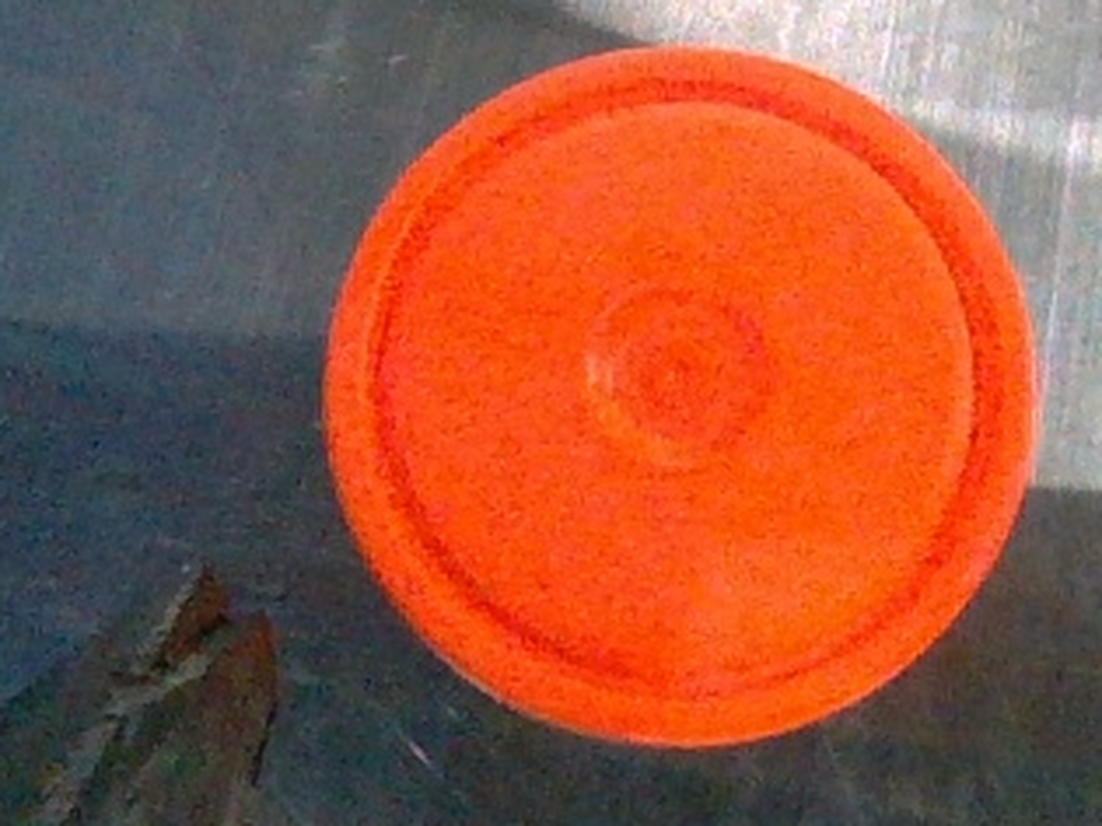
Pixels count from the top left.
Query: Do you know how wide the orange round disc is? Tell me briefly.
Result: 4.5 cm
